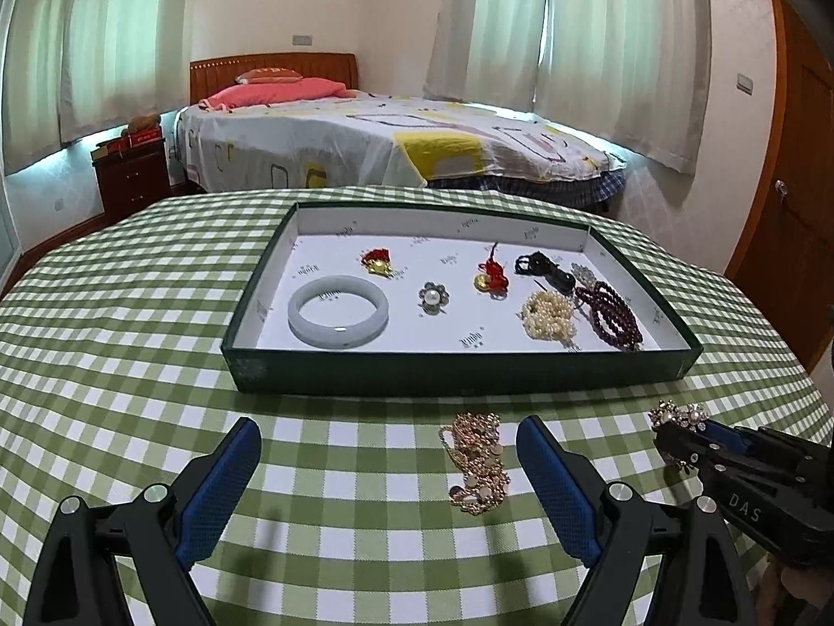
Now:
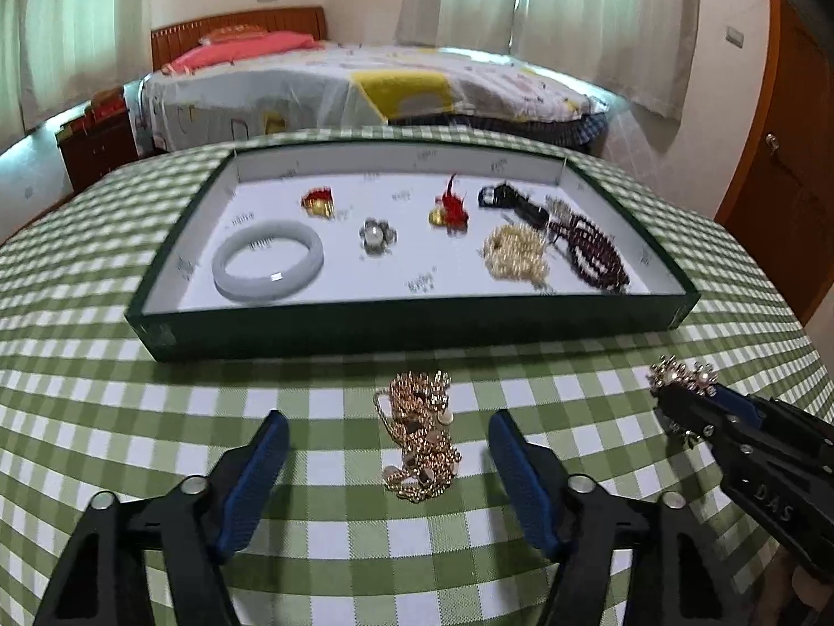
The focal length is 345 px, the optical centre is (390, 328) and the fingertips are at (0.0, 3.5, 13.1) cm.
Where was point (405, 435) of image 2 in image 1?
[466, 462]
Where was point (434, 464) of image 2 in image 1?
[490, 484]
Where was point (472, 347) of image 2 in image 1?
[515, 394]
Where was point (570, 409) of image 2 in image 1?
[593, 444]
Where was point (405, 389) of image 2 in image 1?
[466, 426]
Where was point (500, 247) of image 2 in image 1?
[535, 311]
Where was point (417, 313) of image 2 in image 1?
[471, 365]
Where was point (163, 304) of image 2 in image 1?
[246, 341]
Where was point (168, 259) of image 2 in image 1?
[250, 302]
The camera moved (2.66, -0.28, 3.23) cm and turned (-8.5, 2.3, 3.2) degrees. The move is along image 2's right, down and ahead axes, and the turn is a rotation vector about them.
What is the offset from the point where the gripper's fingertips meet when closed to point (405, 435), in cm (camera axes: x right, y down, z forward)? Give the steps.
Match in image 1: (466, 462)
Lens distortion: too large to triangulate
Depth by eye ≈ 12.7 cm
Right of the camera ≈ 0.6 cm
Down from the camera ≈ 4.1 cm
From the fingertips = (right, down, depth) − fingertips = (0.6, 4.1, 12.7) − (0.0, 3.5, 13.1) = (0.6, 0.6, -0.4) cm
Between the fingers? yes
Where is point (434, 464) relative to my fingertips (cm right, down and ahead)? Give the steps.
Match in image 1: (490, 484)
Lens distortion: too large to triangulate
Depth by eye ≈ 11.8 cm
Right of the camera ≈ 1.6 cm
Down from the camera ≈ 4.9 cm
From the fingertips = (right, down, depth) − fingertips = (1.6, 4.9, 11.8) − (0.0, 3.5, 13.1) = (1.6, 1.4, -1.3) cm
Between the fingers? maybe
